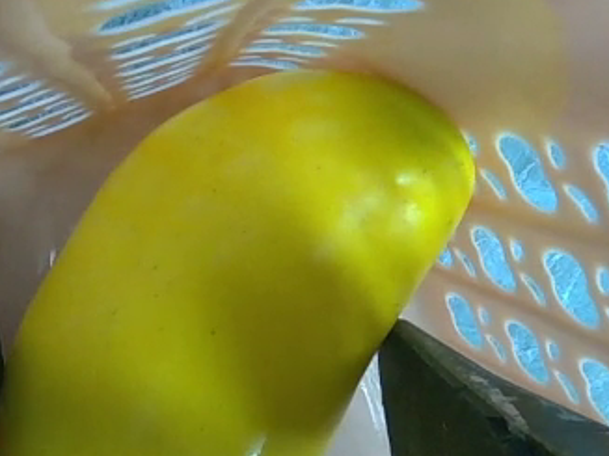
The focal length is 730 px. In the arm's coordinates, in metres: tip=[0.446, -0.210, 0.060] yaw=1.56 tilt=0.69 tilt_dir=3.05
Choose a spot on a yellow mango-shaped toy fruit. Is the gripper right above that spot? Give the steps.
Yellow mango-shaped toy fruit: at (209, 319)
Where the gripper would land: (186, 332)
Gap right in the picture ≈ 0.002 m
Gap up in the picture ≈ 0.013 m
Picture right, in the arm's axes = (cos(yaw), sin(yaw)) = (cos(1.56), sin(1.56)) = (0.011, 1.000)
Picture up, in the arm's axes = (-sin(yaw), cos(yaw)) = (-1.000, 0.011)
Move = gap right × picture right + gap up × picture up = 0.002 × (0.011, 1.000) + 0.013 × (-1.000, 0.011) = (-0.013, 0.002) m
Target = tip + move = (0.446, -0.210) + (-0.013, 0.002) = (0.433, -0.208) m
Length of the move = √((-0.013)² + 0.002²) = 0.013 m
Lined up (within 0.02 m)? 0.013 < 0.02, so yes
